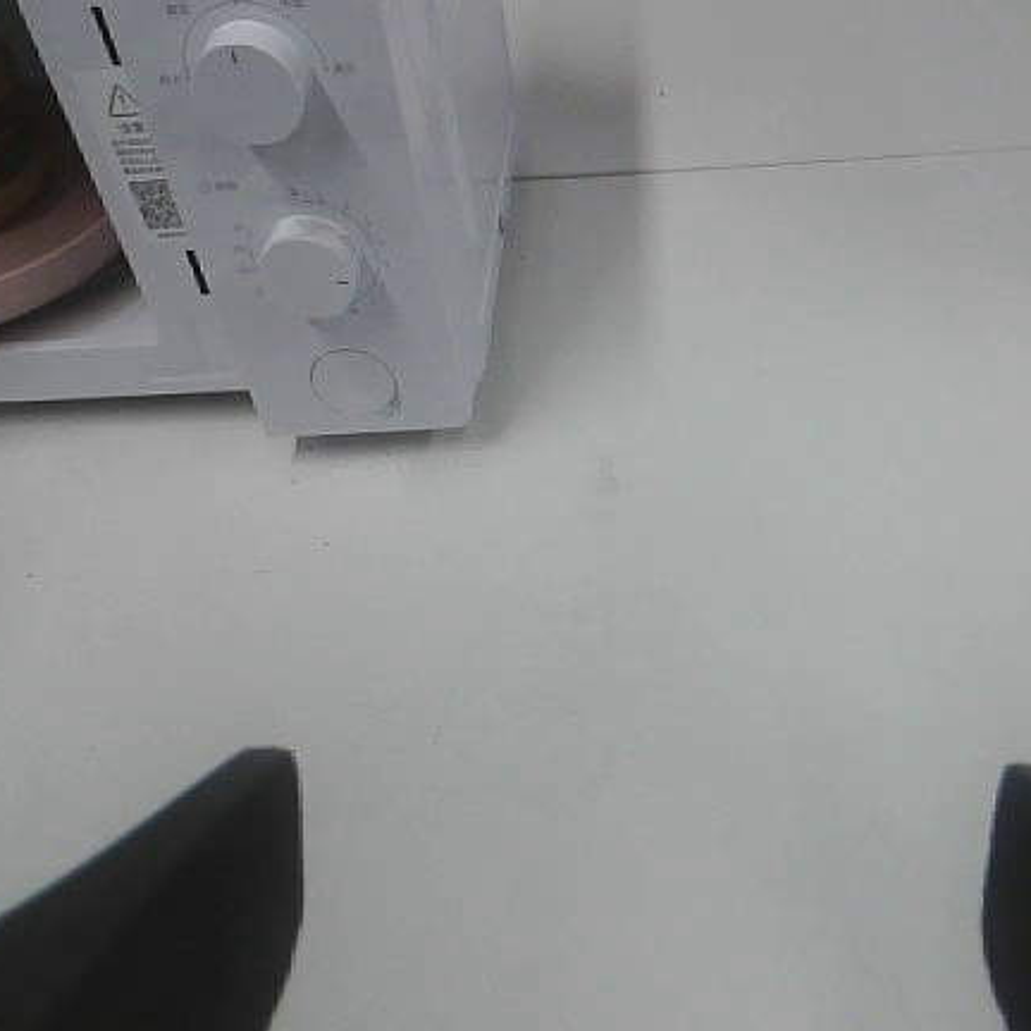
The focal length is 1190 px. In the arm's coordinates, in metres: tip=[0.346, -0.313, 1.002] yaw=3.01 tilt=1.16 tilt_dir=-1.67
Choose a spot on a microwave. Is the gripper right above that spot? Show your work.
Microwave: at (289, 165)
Spot straight below the gripper: below the picture
Gap right in the picture: about -0.132 m
Gap up in the picture: about 0.334 m
Picture right, in the arm's axes = (cos(yaw), sin(yaw)) = (cos(3.01), sin(3.01)) = (-0.991, 0.131)
Picture up, in the arm's axes = (-sin(yaw), cos(yaw)) = (-0.131, -0.991)
Move = gap right * picture right + gap up * picture up = -0.132 * (-0.991, 0.131) + 0.334 * (-0.131, -0.991) = (0.087, -0.348) m
Target = tip + move = (0.346, -0.313) + (0.087, -0.348) = (0.433, -0.661) m
Distance to move = sqrt(0.087^2 + (-0.348)^2) = 0.359 m
Lined up (within 0.02 m)? 0.359 >= 0.02, so no
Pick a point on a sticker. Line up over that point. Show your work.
Sticker: at (106, 89)
Spot straight below the gripper: below the picture
Gap right in the picture: about -0.186 m
Gap up in the picture: about 0.333 m
Picture right, in the arm's axes = (cos(yaw), sin(yaw)) = (cos(3.01), sin(3.01)) = (-0.991, 0.131)
Picture up, in the arm's axes = (-sin(yaw), cos(yaw)) = (-0.131, -0.991)
Move = gap right * picture right + gap up * picture up = -0.186 * (-0.991, 0.131) + 0.333 * (-0.131, -0.991) = (0.141, -0.354) m
Target = tip + move = (0.346, -0.313) + (0.141, -0.354) = (0.487, -0.667) m
Distance to move = sqrt(0.141^2 + (-0.354)^2) = 0.381 m
Already lined up (within 0.02 m)? 0.381 >= 0.02, so no
